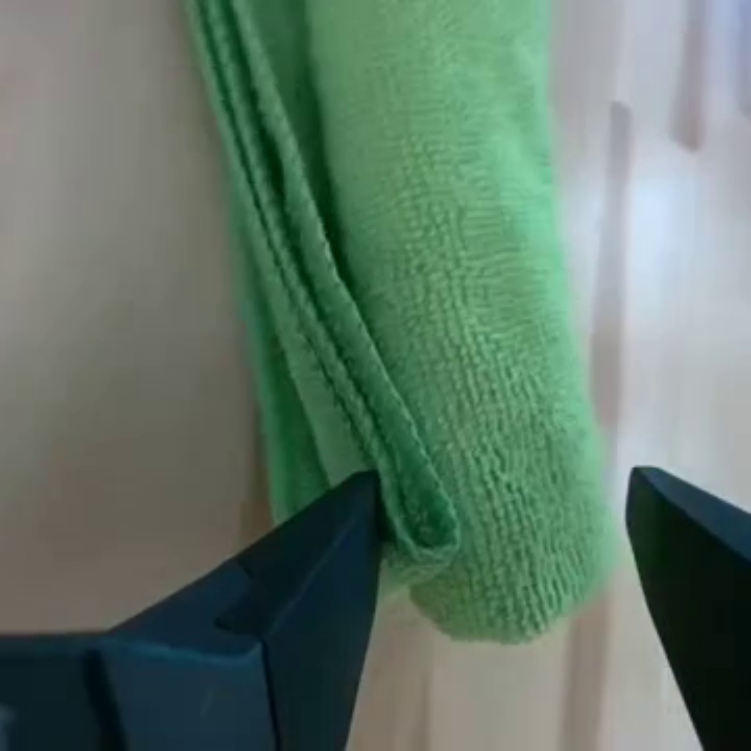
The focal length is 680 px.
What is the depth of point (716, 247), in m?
0.230
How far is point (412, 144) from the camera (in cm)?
11.9
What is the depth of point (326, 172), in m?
0.126
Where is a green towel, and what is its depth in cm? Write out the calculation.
Position in the image: (380, 101)
Edges: (252, 333), (566, 294)
Size in the image = √((566 − 252)² + (333 − 294)²) = 316 px
Real size ≈ 5.9 cm
Depth = focal length × real size ÷ size in the image = 680 × 5.9 ÷ 316 = 12.7 cm
